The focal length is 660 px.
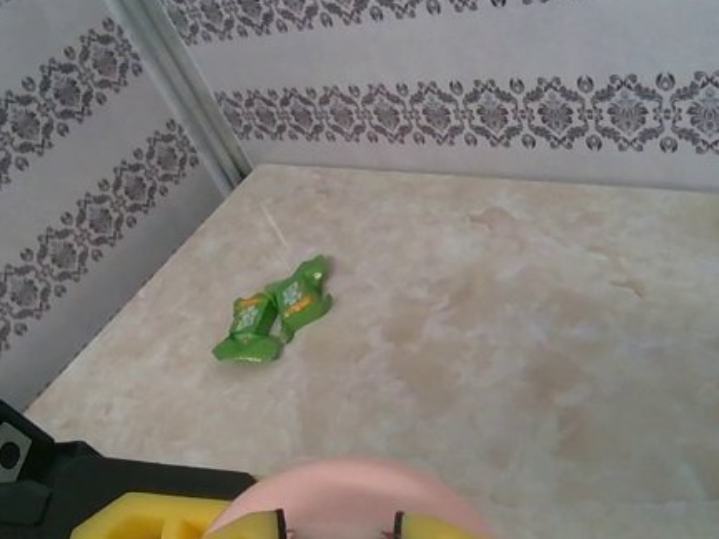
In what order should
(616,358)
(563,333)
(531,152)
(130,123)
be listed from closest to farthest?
(616,358), (563,333), (531,152), (130,123)

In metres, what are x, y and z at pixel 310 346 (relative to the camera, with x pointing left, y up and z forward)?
(0.044, -0.069, 0.575)

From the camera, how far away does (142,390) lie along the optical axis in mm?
614

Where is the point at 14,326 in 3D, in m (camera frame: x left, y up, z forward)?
(0.376, -0.063, 0.696)

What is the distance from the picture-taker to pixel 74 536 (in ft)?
0.378

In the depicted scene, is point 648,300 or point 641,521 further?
point 648,300

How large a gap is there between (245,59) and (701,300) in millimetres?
526

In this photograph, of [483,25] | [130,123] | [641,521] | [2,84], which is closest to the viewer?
[641,521]

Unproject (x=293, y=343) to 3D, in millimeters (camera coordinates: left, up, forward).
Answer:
(59, -67, 584)

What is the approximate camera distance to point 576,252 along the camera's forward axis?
1.778 ft

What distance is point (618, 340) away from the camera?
1.524 ft

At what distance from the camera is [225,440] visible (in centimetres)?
52.9

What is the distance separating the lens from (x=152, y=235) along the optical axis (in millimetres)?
817

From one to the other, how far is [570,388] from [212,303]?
0.377 m

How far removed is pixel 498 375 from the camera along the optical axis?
0.480 meters

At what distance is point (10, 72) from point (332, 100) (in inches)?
12.98

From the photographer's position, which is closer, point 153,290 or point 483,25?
point 483,25

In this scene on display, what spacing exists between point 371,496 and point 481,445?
14.27 inches

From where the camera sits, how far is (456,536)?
0.263ft

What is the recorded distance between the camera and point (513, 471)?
0.419 m

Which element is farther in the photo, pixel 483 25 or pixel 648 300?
pixel 483 25

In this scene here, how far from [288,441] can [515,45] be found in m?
0.368

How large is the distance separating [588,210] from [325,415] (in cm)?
28.6
